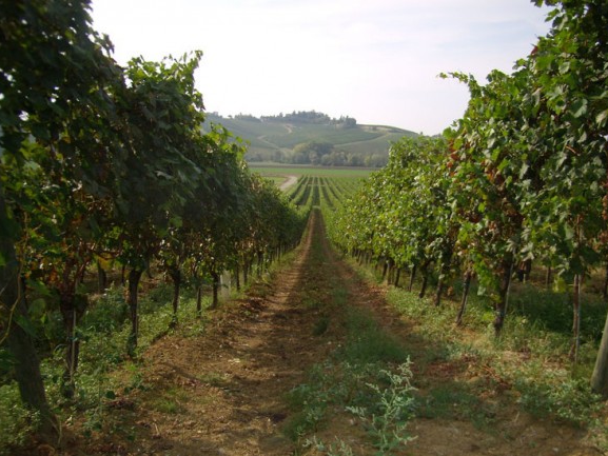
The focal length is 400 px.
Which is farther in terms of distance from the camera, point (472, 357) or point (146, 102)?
point (472, 357)

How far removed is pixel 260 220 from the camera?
14.5m

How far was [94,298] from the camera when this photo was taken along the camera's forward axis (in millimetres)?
11946

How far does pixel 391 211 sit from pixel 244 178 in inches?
177

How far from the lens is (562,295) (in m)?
9.60

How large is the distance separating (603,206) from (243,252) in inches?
451

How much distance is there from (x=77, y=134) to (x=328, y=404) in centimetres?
402

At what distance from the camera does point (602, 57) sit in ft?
12.7

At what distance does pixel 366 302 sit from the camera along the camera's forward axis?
13.0m

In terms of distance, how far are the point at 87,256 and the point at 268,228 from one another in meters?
12.8

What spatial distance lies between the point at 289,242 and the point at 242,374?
23.0 meters

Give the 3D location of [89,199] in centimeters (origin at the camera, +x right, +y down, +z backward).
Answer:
(-245, -32, -464)

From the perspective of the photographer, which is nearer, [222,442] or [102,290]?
[222,442]

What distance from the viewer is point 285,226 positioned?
915 inches

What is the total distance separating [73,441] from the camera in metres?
3.82

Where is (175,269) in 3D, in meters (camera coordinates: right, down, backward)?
(-2.68, 0.86, -8.45)

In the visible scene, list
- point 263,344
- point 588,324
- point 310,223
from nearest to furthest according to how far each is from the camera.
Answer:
point 588,324, point 263,344, point 310,223

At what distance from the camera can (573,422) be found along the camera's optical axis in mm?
3850

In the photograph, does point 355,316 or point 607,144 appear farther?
point 355,316

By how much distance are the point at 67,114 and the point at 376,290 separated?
13.2 meters

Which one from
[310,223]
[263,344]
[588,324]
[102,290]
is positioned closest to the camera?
[588,324]

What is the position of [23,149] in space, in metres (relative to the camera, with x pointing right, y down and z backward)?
(-2.34, -0.66, -3.41)

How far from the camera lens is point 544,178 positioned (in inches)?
177
